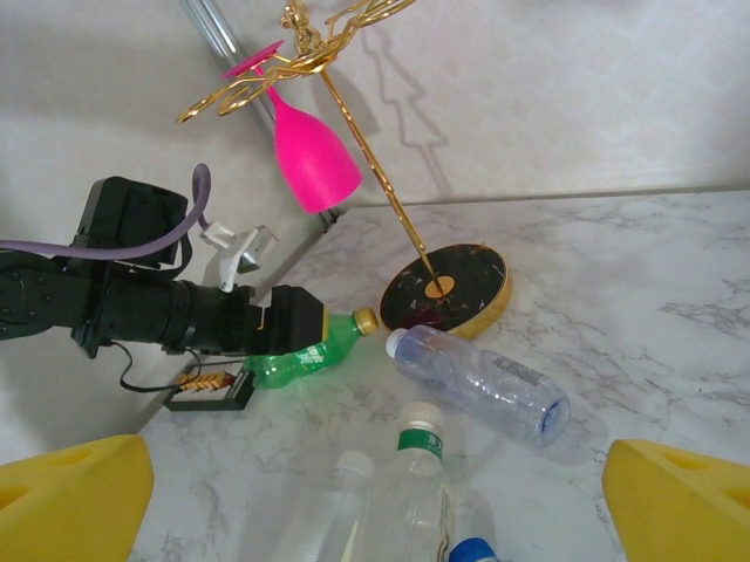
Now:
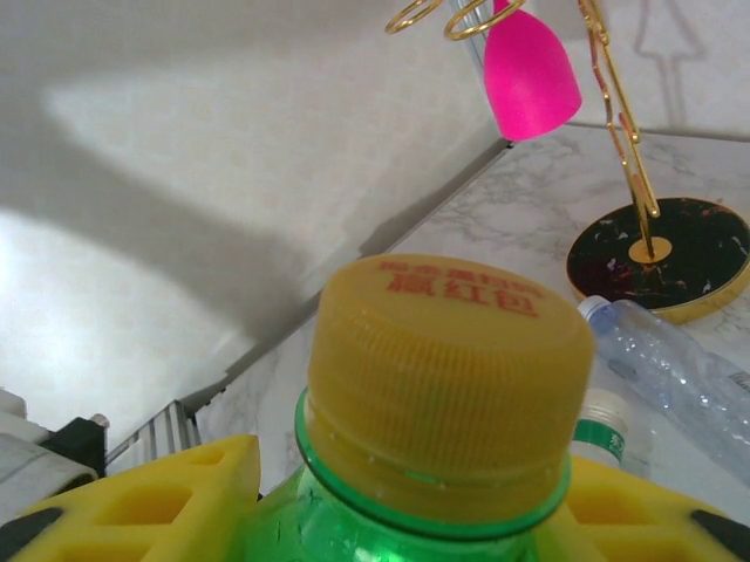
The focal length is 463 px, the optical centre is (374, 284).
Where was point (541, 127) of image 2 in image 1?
[333, 199]
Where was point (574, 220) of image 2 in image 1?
[384, 278]
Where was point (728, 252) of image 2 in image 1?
[491, 276]
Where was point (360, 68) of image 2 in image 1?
[173, 172]
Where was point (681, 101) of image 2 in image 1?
[443, 177]
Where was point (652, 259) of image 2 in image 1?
[441, 293]
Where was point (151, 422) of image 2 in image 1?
out of view
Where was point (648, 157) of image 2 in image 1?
[431, 221]
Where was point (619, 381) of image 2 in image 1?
[434, 396]
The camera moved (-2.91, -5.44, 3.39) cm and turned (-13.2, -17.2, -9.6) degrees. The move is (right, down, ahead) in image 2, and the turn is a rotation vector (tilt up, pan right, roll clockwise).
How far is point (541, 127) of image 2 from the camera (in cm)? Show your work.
Same point in image 1: (333, 199)
Lens distortion: small
Corrected for the turn = (333, 199) rotated by (13.2, 17.2, 9.6) degrees = (502, 84)
Shift in y = 84 - 127 = -43 px
Pixels from centre = 84 - 284 = -200 px
Depth = (focal length * move down - pixels from centre * move ahead) / shift = (463 * (-5.44) - (-200) * 3.39) / (-43) = (-2518.72 - (-678)) / (-43) = -1840.72 / (-43) = 42.8 cm
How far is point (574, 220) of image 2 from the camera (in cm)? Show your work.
Same point in image 1: (384, 278)
Lens distortion: small
Corrected for the turn = (384, 278) rotated by (13.2, 17.2, 9.6) degrees = (541, 180)
Shift in y = 180 - 220 = -40 px
Pixels from centre = 180 - 284 = -104 px
Depth = (focal length * move down - pixels from centre * move ahead) / shift = (463 * (-5.44) - (-104) * 3.39) / (-40) = (-2518.72 - (-352.56)) / (-40) = -2166.16 / (-40) = 54.2 cm
